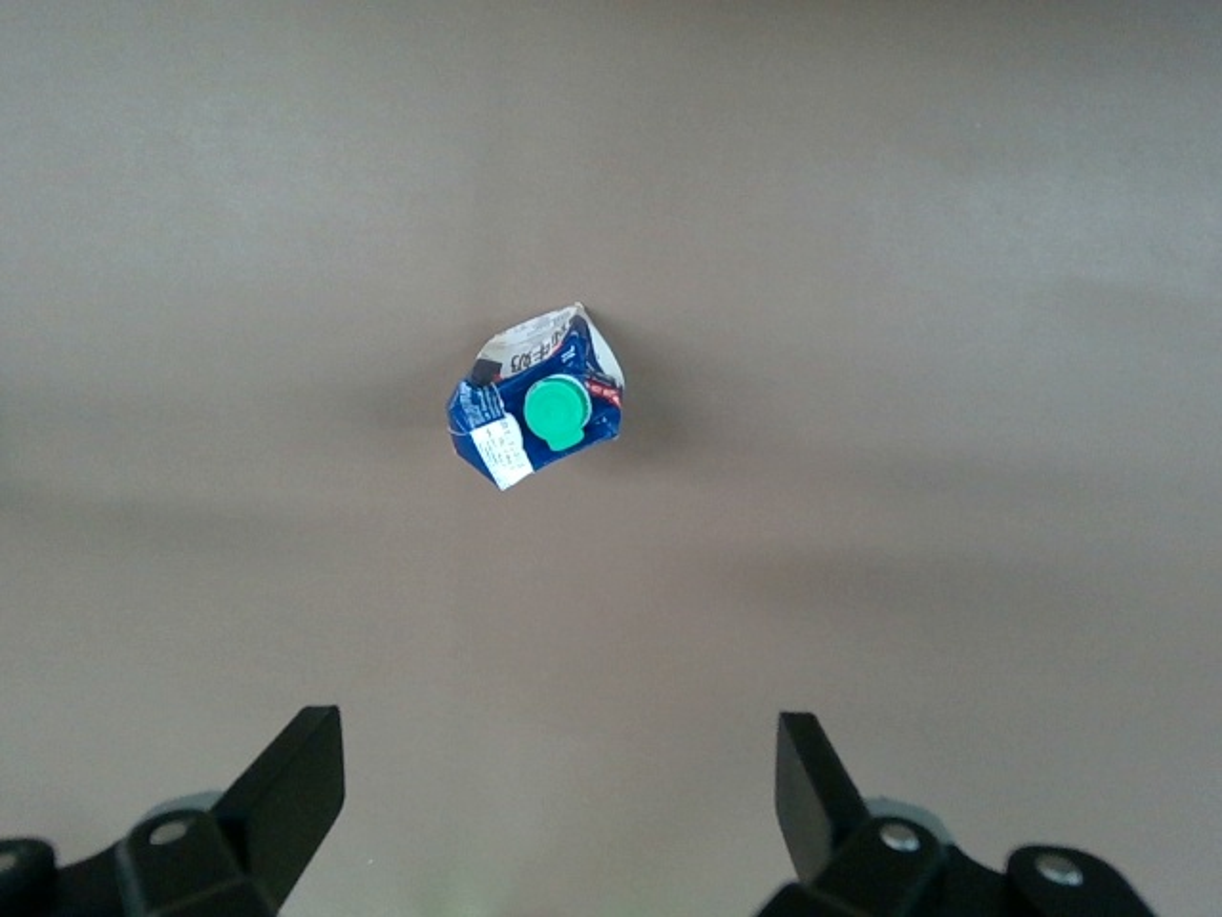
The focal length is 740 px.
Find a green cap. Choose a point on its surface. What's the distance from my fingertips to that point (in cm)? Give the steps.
Where the fingertips would meet: pixel (567, 730), depth ≈ 16.4 cm
Green cap: pixel (558, 411), depth ≈ 37.4 cm
Forward = object depth - fingertip depth = 37.4 - 16.4 = 21.0 cm
Right of the fingertips ≈ -1.8 cm
Down from the fingertips ≈ -8.5 cm
Straight-line distance = √(forward² + right² + down²) = √(21.0² + (-1.8)² + (-8.5)²) = 22.7 cm
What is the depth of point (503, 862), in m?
0.667
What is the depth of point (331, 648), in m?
0.614
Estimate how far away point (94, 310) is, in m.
0.546
